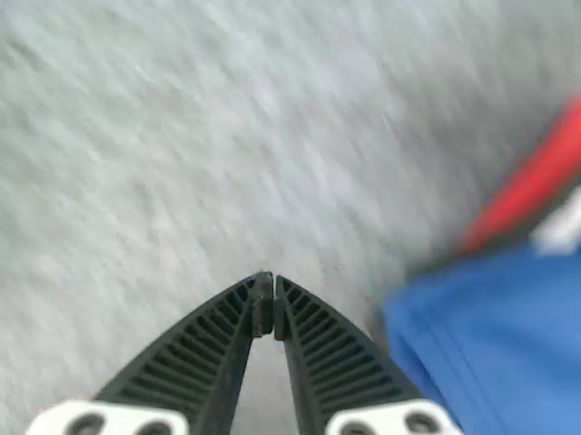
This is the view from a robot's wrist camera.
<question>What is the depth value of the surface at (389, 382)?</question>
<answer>0.088 m, roughly.</answer>
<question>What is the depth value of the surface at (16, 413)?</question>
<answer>0.256 m, roughly.</answer>
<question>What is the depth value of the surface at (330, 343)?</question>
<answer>0.100 m, roughly.</answer>
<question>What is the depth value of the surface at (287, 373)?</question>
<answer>0.260 m, roughly.</answer>
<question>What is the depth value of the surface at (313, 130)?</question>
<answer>0.222 m, roughly.</answer>
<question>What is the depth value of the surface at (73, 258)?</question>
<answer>0.233 m, roughly.</answer>
